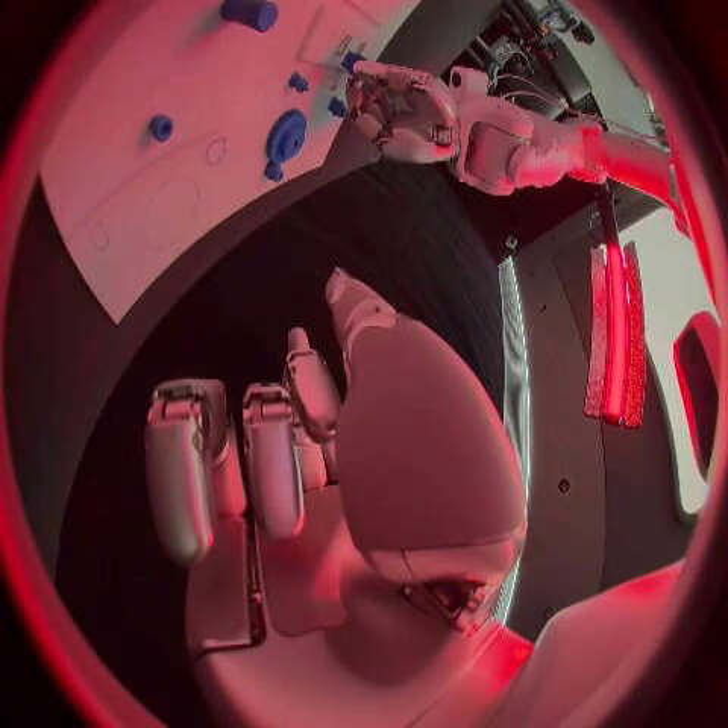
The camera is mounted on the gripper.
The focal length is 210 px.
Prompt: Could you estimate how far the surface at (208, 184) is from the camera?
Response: 0.142 metres

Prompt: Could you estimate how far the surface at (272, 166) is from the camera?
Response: 0.203 metres

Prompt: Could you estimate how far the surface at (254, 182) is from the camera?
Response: 0.207 metres

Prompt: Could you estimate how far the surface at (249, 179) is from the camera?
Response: 0.196 metres

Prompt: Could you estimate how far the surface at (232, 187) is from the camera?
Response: 0.178 metres

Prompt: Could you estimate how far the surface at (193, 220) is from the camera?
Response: 0.156 metres

